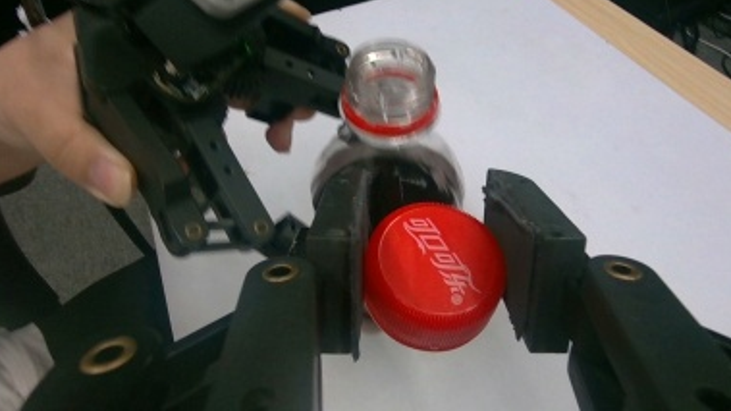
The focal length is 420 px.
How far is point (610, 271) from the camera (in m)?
0.068
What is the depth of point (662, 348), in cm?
5.2
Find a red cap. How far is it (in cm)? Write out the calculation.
Position in the image: (434, 261)
Endpoints: (434, 205), (434, 350)
Apparent span = 350 - 205 = 145 px
Real span ≈ 2.9 cm
Distance from the camera = focal length × real span / apparent span = 420 × 2.9 / 145 = 8.4 cm
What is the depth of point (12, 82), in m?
0.149
